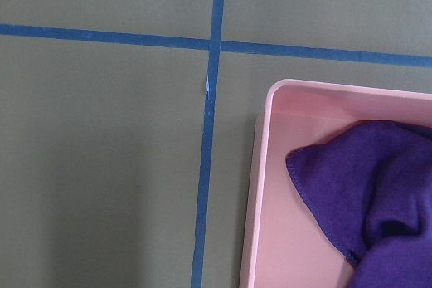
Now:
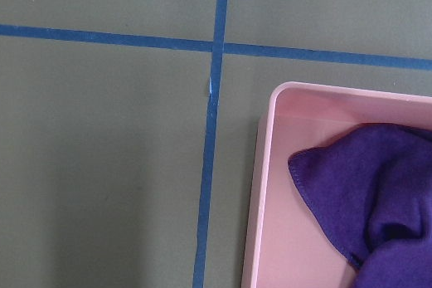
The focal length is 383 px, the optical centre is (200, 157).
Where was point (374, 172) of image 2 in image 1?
[371, 169]
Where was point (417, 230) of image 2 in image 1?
[415, 227]
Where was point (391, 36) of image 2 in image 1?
[388, 33]
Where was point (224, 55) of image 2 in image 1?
[221, 53]
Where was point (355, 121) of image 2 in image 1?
[352, 118]
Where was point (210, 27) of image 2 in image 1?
[207, 25]
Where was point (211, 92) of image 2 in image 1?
[208, 90]
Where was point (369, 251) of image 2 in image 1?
[367, 248]
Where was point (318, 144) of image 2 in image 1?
[316, 142]
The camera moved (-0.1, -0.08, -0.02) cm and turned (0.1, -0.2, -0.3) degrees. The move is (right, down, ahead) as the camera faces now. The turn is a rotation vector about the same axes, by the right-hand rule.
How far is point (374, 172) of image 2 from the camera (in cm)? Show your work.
Same point in image 1: (371, 169)
Lens distortion: small
Corrected for the turn = (371, 169) rotated by (-0.1, 0.2, 0.3) degrees = (373, 171)
Parallax in x = 373 - 374 = -1 px, too small to triangulate
Depth by eye ~ 35.2 cm
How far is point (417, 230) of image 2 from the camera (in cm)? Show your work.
Same point in image 1: (415, 227)
Lens distortion: small
Corrected for the turn = (415, 227) rotated by (-0.1, 0.2, 0.3) degrees = (416, 229)
Parallax in x = 416 - 417 = -1 px, too small to triangulate
Depth by eye ~ 31.3 cm
